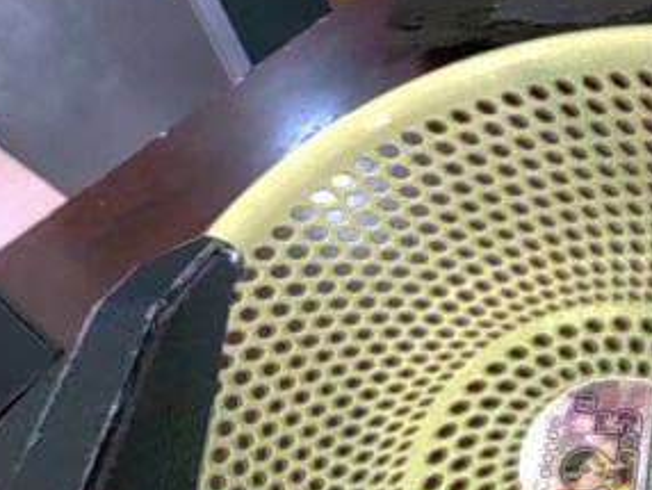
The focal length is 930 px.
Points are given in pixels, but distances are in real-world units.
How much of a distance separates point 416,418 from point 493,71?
0.482 feet

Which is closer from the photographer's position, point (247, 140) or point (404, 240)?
point (404, 240)

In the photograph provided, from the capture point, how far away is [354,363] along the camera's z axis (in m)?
0.392

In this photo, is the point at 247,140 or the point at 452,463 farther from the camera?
the point at 247,140

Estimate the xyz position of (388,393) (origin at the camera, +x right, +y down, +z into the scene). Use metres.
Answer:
(0.027, 0.061, 0.396)

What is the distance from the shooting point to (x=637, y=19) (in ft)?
1.616

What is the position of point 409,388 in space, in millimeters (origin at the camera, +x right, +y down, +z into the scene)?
(35, 59, 395)

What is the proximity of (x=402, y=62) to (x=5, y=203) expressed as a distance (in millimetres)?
520

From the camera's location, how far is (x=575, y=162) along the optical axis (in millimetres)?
386

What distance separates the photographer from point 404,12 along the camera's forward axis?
595mm

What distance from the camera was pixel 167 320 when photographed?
0.295 feet

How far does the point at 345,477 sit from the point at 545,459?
77 millimetres

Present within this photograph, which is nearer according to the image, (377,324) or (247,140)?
(377,324)

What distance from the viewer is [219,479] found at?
0.340 m

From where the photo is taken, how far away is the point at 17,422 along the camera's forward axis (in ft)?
0.264

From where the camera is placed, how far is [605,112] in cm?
37.6

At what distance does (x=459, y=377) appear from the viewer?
1.288 feet

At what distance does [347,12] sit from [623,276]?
0.345m

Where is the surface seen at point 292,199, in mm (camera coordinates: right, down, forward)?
(-13, -19, 377)

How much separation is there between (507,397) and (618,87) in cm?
13.5
